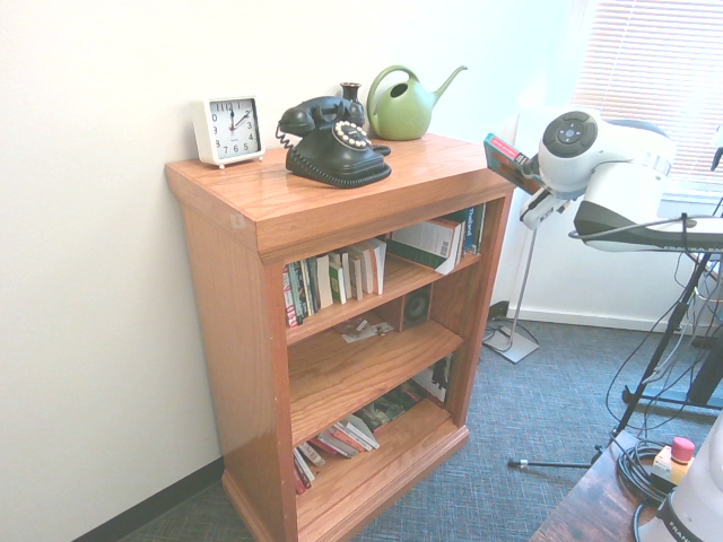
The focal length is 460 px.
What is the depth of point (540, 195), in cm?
77.7
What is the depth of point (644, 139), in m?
0.608
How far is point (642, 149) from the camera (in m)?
0.607
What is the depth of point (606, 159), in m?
0.623
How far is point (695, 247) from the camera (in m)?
0.559
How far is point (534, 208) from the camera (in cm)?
78.0
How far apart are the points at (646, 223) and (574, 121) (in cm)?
16.5
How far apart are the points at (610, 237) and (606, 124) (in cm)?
15.1
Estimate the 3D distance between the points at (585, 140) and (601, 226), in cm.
11.6
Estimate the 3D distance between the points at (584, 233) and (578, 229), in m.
0.011
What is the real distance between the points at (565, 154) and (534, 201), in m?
0.167
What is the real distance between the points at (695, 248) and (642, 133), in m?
0.169
